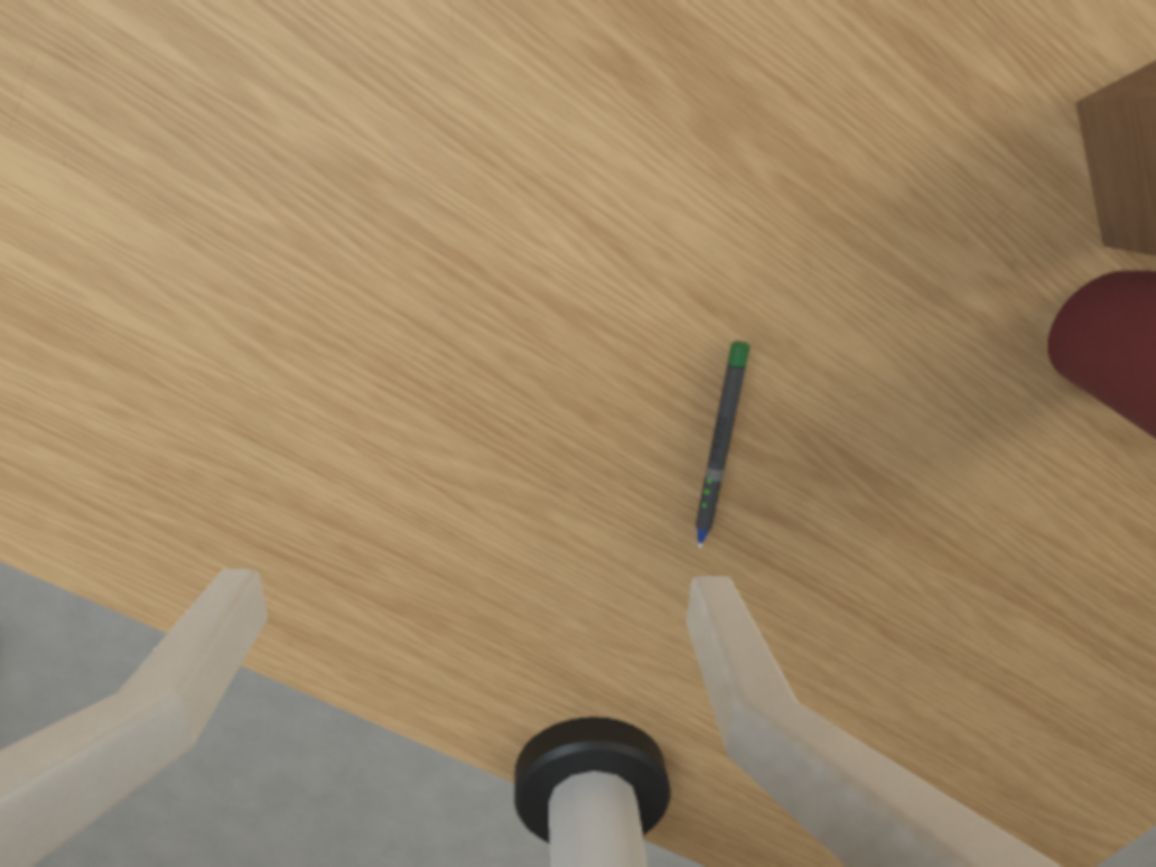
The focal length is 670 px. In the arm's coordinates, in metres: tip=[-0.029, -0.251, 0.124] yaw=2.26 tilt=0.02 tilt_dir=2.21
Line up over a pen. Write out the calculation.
Pen: at (721, 438)
Spot straight below the gripper: (505, 325)
Gap right in the picture ≈ 0.098 m
Gap up in the picture ≈ -0.049 m
Picture right, in the arm's axes = (cos(yaw), sin(yaw)) = (cos(2.26), sin(2.26)) = (-0.636, 0.772)
Picture up, in the arm's axes = (-sin(yaw), cos(yaw)) = (-0.772, -0.636)
Move = gap right × picture right + gap up × picture up = 0.098 × (-0.636, 0.772) + (-0.049) × (-0.772, -0.636) = (-0.025, 0.107) m
Target = tip + move = (-0.029, -0.251) + (-0.025, 0.107) = (-0.054, -0.144) m
Length of the move = √((-0.025)² + 0.107²) = 0.110 m
Lined up before moving (within 0.02 m)? 0.110 ≥ 0.02, so no
